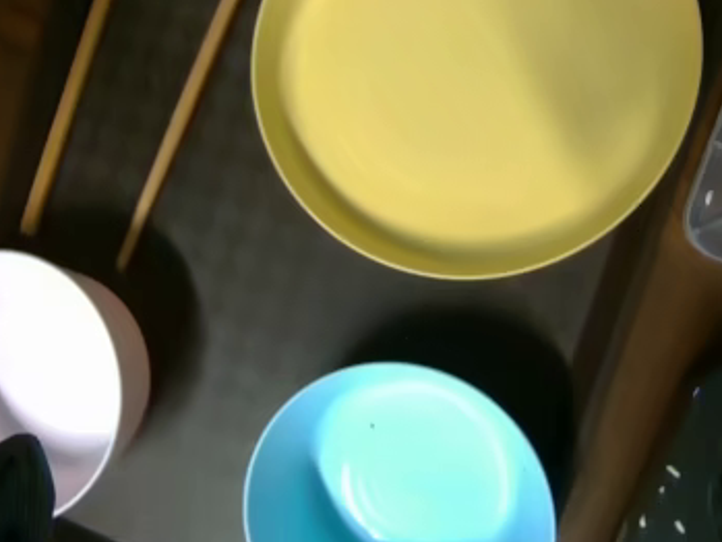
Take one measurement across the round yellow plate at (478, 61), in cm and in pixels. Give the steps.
Actual size ≈ 18.6 cm
Edges: (253, 77), (698, 77)
Size in the image = 698 - 253 = 445 px
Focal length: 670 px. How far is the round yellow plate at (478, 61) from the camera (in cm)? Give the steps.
Distance from the camera = focal length · actual size / size in the image = 670 · 18.6 / 445 = 28.0 cm
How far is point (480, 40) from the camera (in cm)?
29.7
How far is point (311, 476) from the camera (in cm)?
29.7
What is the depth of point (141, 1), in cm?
33.1
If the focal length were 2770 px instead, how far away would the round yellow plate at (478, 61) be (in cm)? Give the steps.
Distance from the camera = focal length · actual size / size in the image = 2770 · 18.6 / 445 = 115.8 cm
